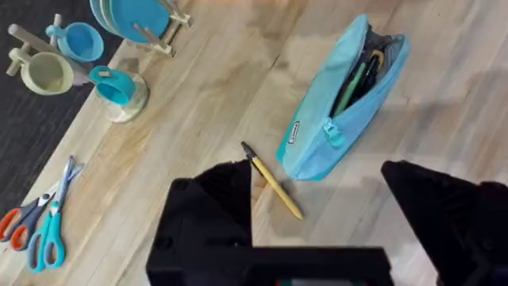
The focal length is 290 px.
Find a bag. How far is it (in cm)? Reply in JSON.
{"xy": [321, 134], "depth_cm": 33.6}
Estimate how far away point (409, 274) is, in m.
0.366
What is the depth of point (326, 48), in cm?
46.4
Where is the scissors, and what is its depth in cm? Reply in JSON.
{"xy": [28, 213], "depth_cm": 54.2}
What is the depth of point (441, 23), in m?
0.424
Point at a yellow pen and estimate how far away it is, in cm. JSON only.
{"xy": [272, 182], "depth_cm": 43.0}
